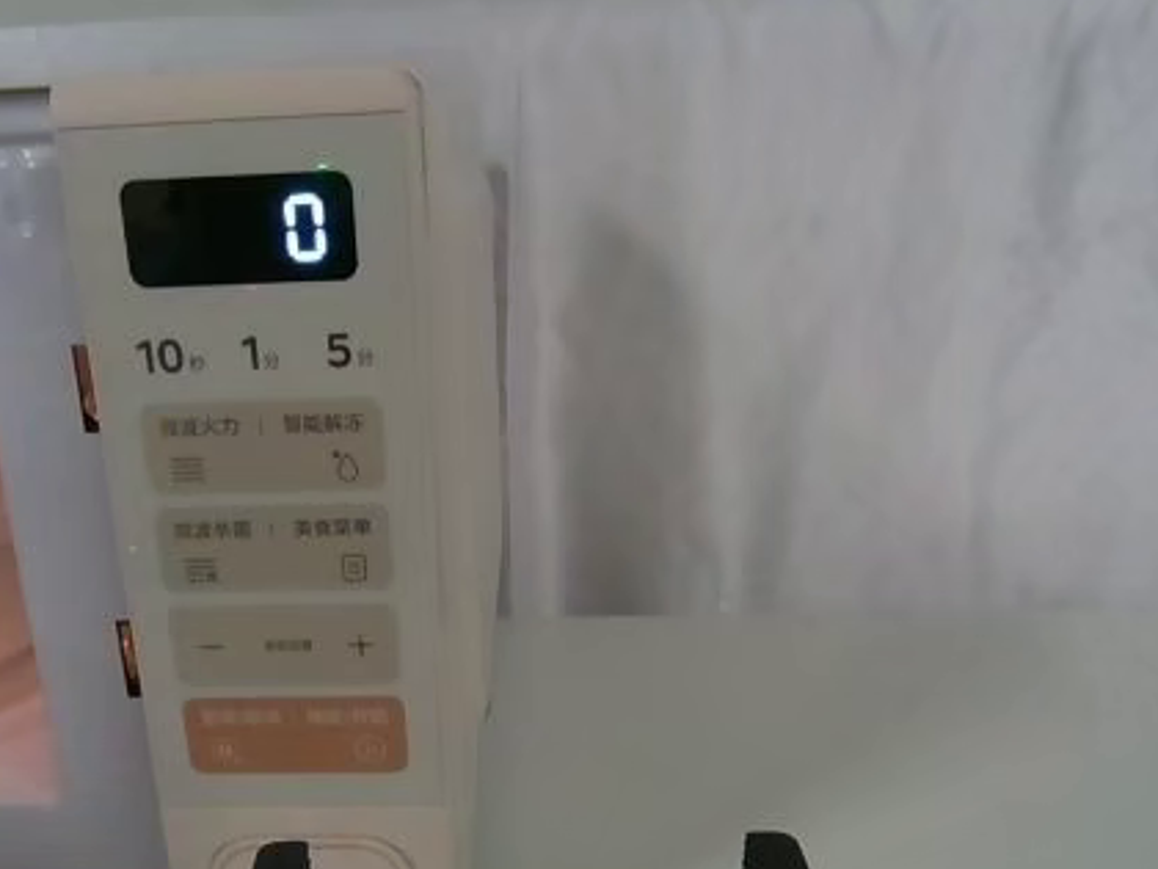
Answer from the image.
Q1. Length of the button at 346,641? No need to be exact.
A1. My estimate is 2 in.

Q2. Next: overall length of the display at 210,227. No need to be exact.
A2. 2 in or so.

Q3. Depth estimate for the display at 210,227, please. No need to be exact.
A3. Its depth is about 10 in.

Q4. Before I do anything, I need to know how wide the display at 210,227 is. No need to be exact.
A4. About 1 in.

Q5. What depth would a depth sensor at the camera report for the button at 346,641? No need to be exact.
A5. The depth is 11 in.

